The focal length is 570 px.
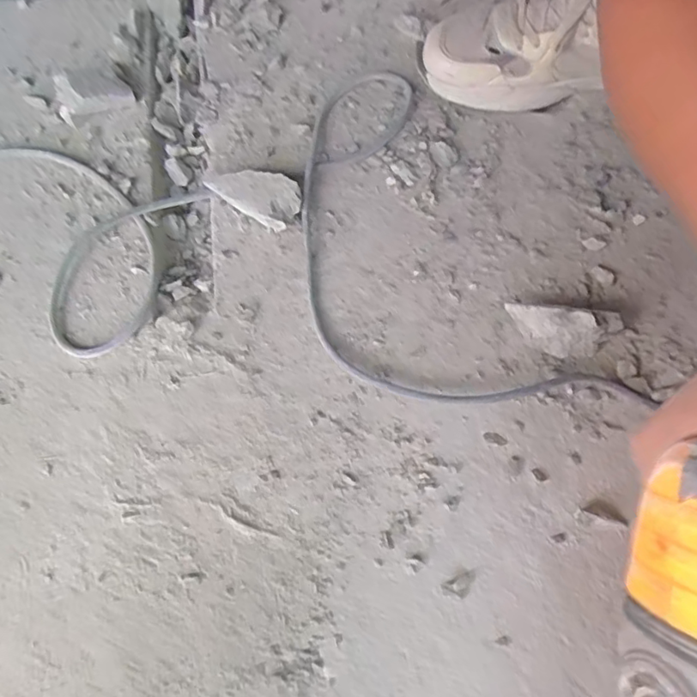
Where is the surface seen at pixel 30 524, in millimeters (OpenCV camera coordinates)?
(-246, 136, 444)

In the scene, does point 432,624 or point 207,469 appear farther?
point 207,469

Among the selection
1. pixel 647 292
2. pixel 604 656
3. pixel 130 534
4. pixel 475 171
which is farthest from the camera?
pixel 475 171

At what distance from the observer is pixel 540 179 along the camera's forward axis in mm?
538

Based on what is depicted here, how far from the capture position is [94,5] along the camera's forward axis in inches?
26.50

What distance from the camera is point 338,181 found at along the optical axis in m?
0.55

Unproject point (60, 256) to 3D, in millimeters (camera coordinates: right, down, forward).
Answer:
(-271, -87, 540)

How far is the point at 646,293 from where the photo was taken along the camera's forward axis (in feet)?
1.62

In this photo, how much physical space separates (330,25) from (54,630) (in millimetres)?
631

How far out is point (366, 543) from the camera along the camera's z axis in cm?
42.5

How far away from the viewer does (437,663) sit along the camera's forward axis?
1.290 ft

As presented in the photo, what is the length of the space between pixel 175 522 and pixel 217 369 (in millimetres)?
125

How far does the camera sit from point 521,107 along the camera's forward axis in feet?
1.87

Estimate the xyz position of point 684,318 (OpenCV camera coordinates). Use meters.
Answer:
(0.279, -0.025, 0.476)

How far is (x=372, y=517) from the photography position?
0.43 metres

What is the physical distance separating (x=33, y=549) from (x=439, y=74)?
53.2 cm

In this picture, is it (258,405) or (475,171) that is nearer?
(258,405)

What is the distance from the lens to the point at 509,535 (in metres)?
0.42

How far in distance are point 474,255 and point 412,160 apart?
0.375 ft

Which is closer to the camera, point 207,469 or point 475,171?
point 207,469

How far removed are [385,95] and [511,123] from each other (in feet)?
0.42

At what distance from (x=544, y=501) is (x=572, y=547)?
3.6 centimetres

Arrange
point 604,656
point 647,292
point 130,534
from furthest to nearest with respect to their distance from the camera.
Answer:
point 647,292 → point 130,534 → point 604,656
